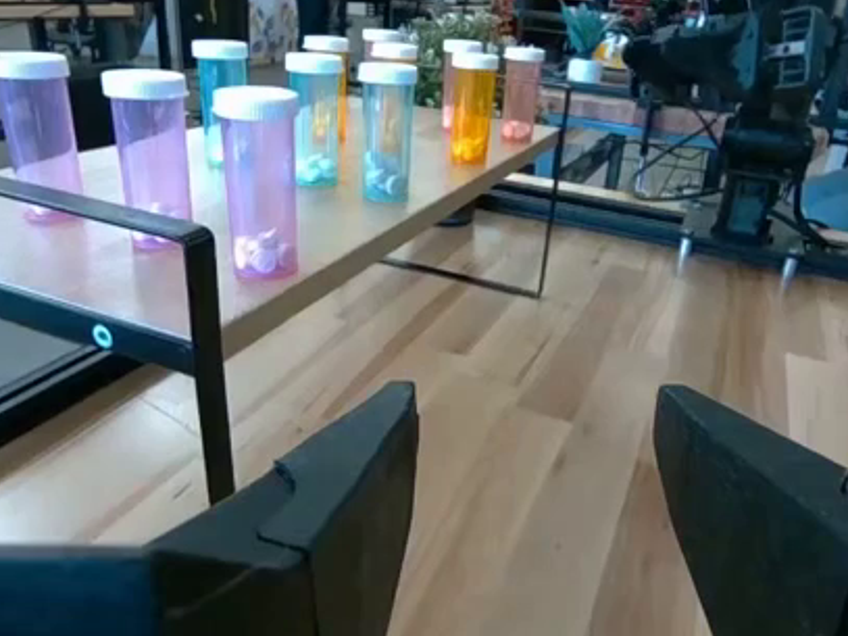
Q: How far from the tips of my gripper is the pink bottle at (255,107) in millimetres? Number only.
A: 150
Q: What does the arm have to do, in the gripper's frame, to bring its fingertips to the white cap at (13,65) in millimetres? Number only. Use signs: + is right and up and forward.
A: -182, 52, 158
